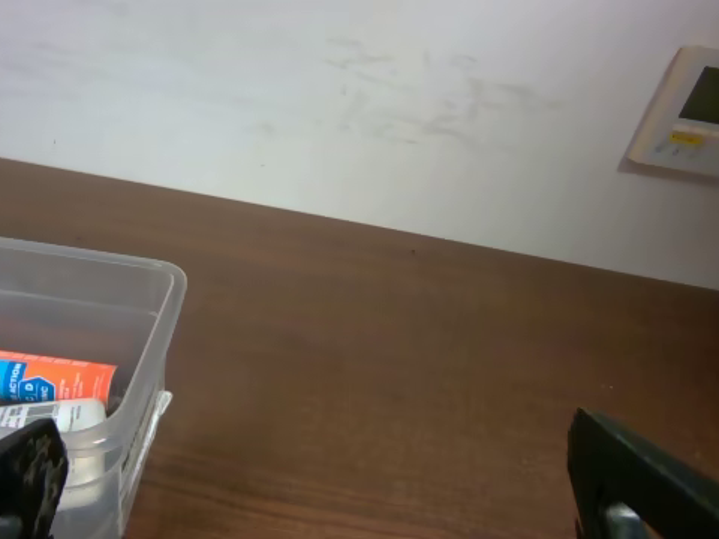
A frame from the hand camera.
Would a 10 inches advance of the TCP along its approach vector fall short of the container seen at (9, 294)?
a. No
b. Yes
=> a.
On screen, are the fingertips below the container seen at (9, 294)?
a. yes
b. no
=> a.
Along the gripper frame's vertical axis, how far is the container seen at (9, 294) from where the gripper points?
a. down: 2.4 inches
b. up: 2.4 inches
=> a.
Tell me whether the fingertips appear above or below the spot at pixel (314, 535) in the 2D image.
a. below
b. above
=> b.
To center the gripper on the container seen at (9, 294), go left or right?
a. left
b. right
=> a.
